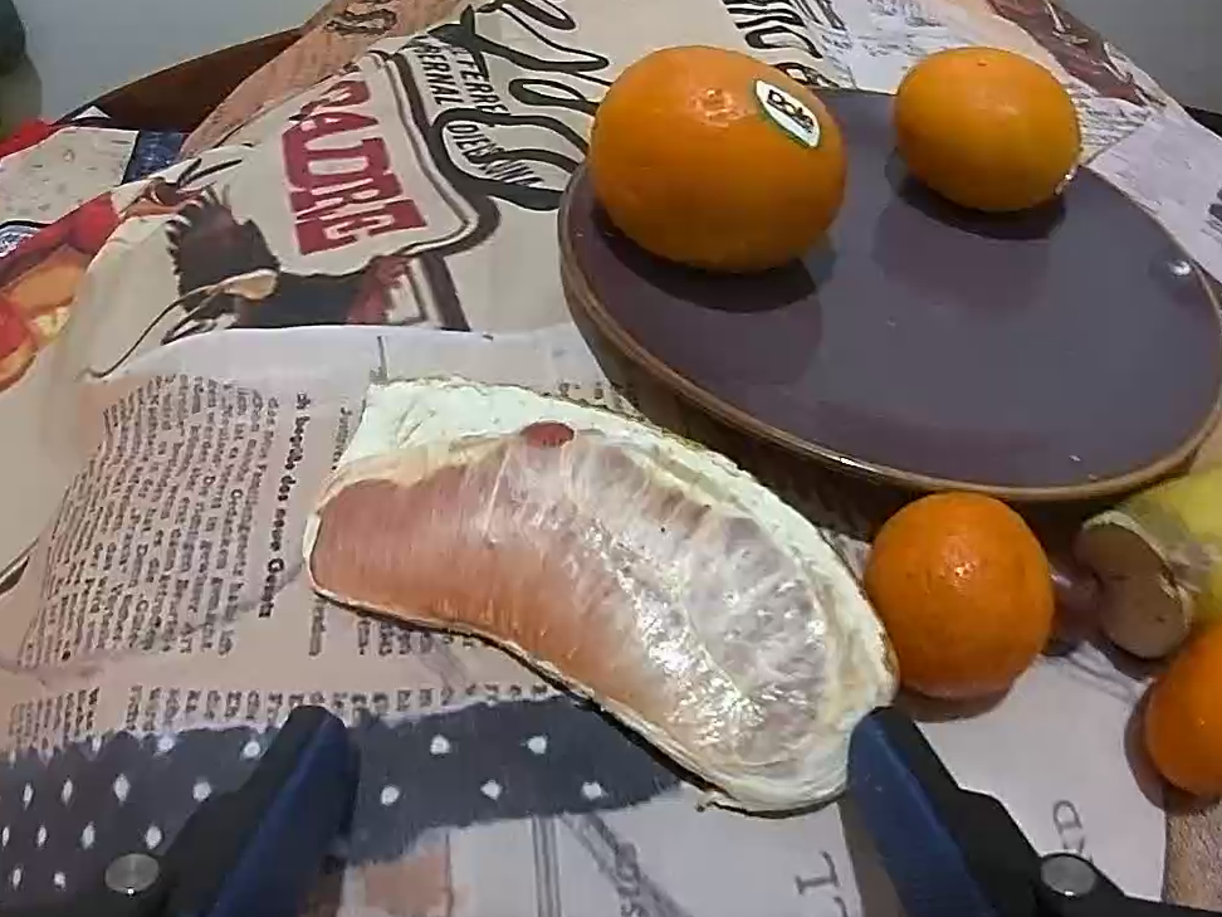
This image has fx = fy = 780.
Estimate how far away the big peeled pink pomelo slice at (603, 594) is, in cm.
13.8
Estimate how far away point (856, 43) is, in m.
0.357
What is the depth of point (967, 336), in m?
0.184
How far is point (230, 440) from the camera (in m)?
0.165
